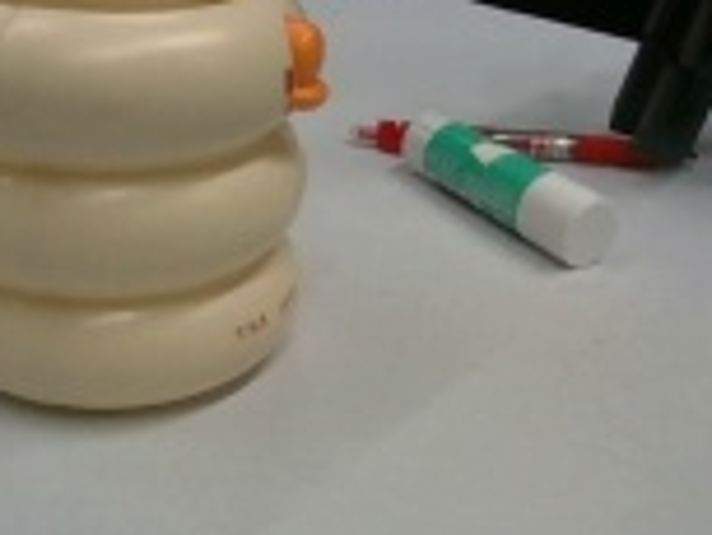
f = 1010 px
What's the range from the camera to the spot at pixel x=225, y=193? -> Looks like 9.5 inches.
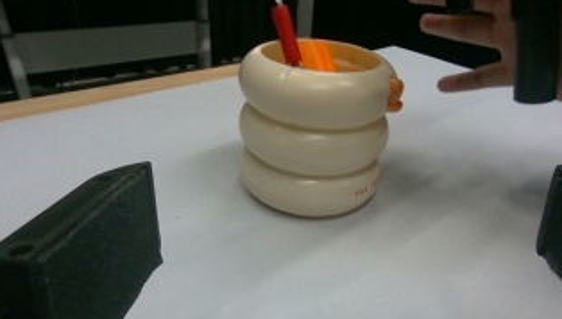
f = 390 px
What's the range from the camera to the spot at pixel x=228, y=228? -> Looks like 9.9 inches.
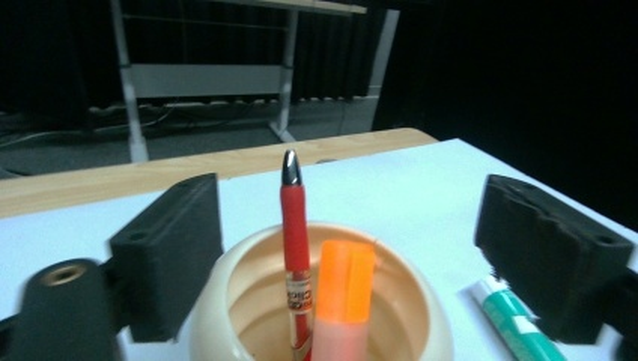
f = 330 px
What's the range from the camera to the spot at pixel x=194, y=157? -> Looks like 16.8 inches.
